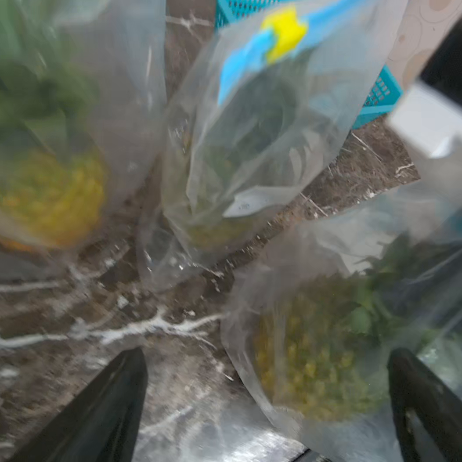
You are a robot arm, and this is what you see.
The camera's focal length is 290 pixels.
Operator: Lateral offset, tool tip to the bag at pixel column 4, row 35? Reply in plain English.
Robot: It's 124 mm to the left.
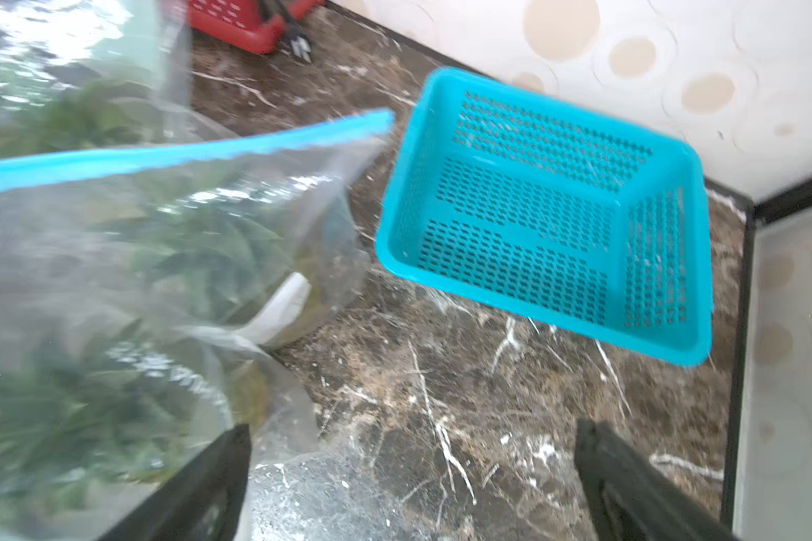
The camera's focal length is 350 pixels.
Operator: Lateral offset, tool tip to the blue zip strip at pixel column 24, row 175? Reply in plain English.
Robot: It's 165 mm to the left.
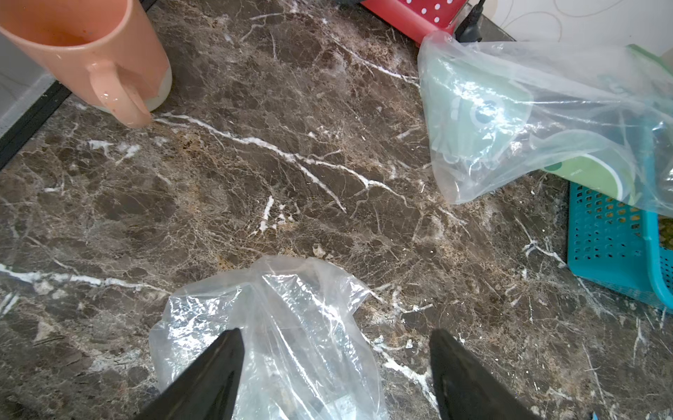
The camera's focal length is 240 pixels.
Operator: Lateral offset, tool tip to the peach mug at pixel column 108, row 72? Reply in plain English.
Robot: It's 167 mm to the left.
